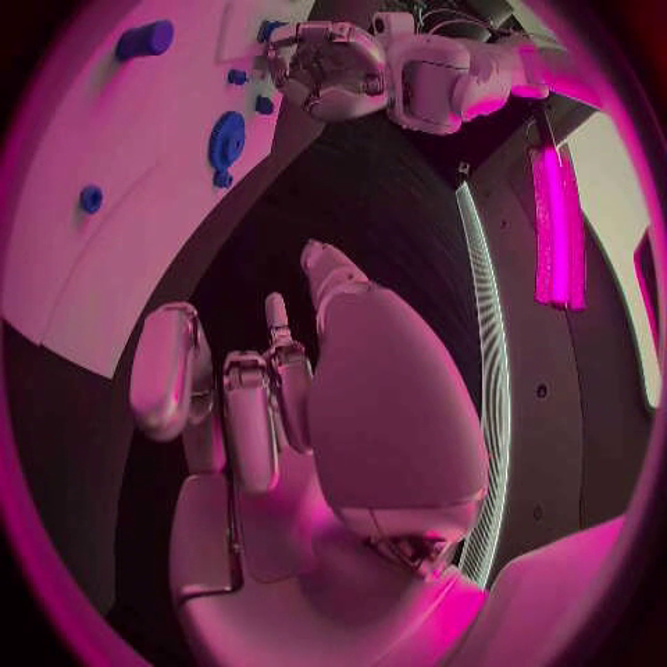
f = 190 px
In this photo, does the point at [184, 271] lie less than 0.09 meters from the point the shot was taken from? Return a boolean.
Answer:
false
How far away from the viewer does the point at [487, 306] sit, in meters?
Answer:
1.224 meters
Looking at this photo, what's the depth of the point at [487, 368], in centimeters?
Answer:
109.7 centimeters
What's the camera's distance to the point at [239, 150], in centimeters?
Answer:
17.6 centimeters
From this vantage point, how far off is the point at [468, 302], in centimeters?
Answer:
125.5 centimeters
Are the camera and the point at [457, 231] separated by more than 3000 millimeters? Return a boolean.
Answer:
false
